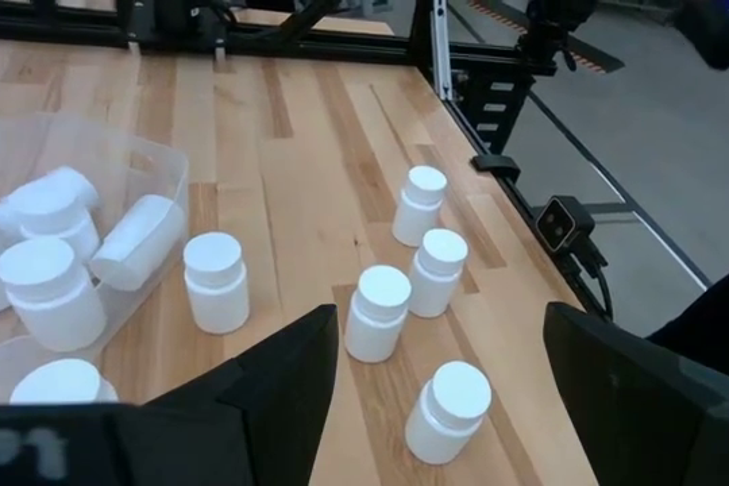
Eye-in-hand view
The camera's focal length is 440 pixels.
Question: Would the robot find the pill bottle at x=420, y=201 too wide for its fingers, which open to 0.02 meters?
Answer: yep

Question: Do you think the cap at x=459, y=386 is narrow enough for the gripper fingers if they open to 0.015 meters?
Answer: nope

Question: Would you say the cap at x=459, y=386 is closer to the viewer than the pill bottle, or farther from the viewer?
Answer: closer

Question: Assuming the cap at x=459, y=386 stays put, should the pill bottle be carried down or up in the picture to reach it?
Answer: down

